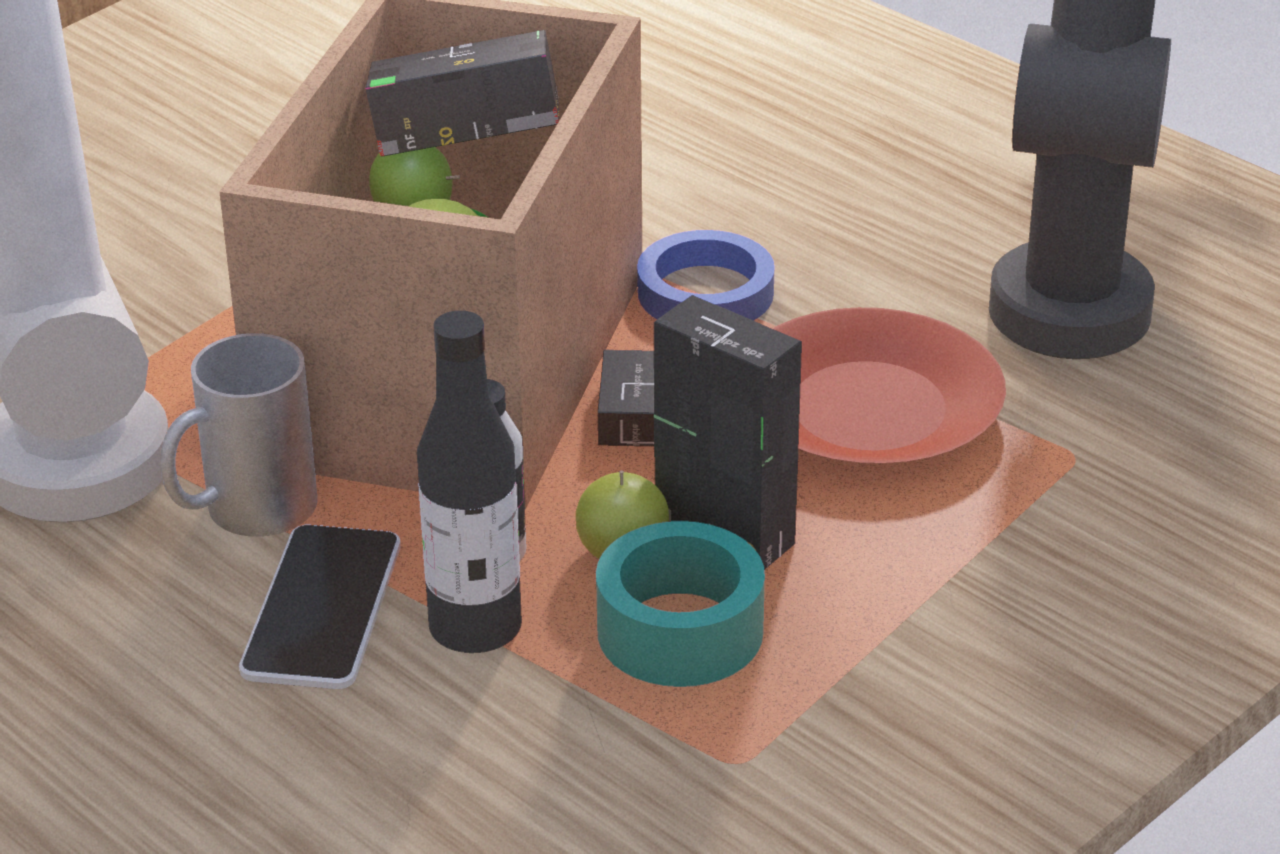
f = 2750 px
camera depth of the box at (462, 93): 6 ft
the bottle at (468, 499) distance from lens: 5 ft
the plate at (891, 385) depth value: 6 ft
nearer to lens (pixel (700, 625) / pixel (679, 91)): pixel (700, 625)
